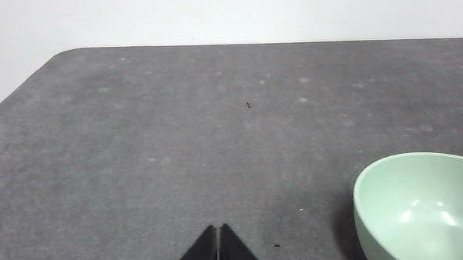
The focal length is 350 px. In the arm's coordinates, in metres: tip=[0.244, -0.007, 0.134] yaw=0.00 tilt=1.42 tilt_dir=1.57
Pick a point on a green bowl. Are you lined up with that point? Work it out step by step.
Green bowl: pixel (420, 232)
Where the gripper would land if lowered vertically: below the picture
Offset right in the picture ≈ 0.150 m
Offset up in the picture ≈ 0.116 m
Picture right, in the arm's axes = (cos(yaw), sin(yaw)) = (cos(0.00), sin(0.00)) = (1.000, 0.000)
Picture up, in the arm's axes = (-sin(yaw), cos(yaw)) = (0.000, 1.000)
Move = offset right * picture right + offset up * picture up = 0.150 * (1.000, 0.000) + 0.116 * (0.000, 1.000) = (0.150, 0.116) m
Goal = tip + move = (0.244, -0.007) + (0.150, 0.116) = (0.394, 0.109) m
Length of the move = sqrt(0.150^2 + 0.116^2) = 0.190 m
Lined up (within 0.02 m)? 0.190 >= 0.02, so no
